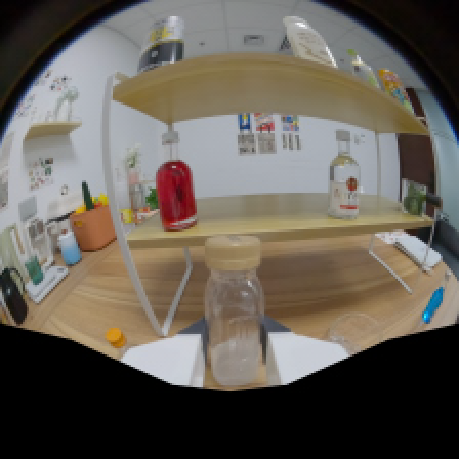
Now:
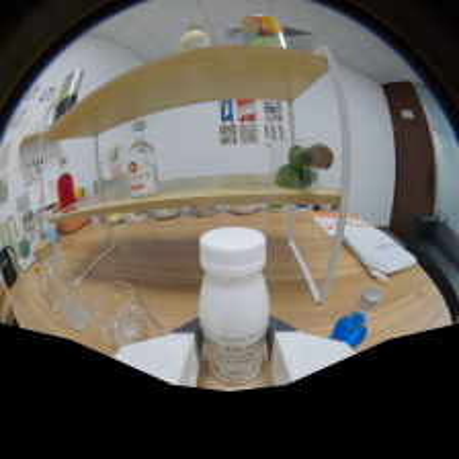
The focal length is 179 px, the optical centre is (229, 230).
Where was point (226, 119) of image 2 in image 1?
[244, 128]
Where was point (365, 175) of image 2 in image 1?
[374, 182]
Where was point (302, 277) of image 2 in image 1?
[393, 278]
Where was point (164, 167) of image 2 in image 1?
hidden
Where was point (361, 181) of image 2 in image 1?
[370, 188]
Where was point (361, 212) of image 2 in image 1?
hidden
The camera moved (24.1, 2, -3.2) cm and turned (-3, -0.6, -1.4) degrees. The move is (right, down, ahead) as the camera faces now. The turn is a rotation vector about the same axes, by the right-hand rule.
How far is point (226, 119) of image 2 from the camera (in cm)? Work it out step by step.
In image 1: (244, 128)
Lens distortion: too large to triangulate
Estimated depth ≈ 168.8 cm
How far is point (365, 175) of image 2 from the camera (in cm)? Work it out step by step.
In image 1: (374, 182)
Lens distortion: too large to triangulate
Estimated depth ≈ 178.6 cm
